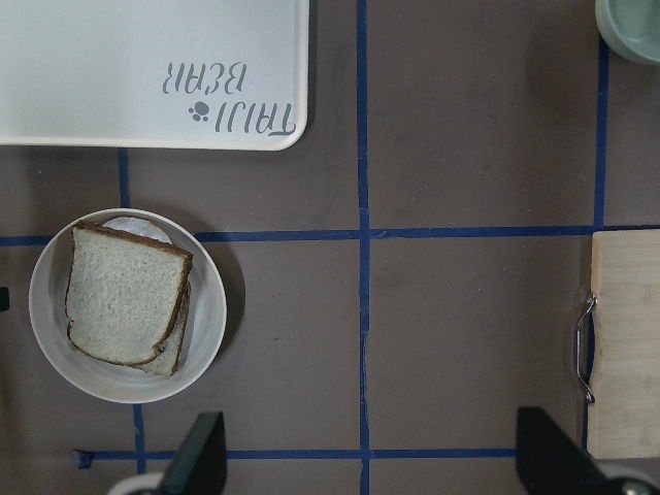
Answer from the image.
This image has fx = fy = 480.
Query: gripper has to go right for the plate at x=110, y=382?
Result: no
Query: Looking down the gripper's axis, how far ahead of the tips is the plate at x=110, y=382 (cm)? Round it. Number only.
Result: 33
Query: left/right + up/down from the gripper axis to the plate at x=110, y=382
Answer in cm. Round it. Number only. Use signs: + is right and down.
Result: -24, 12
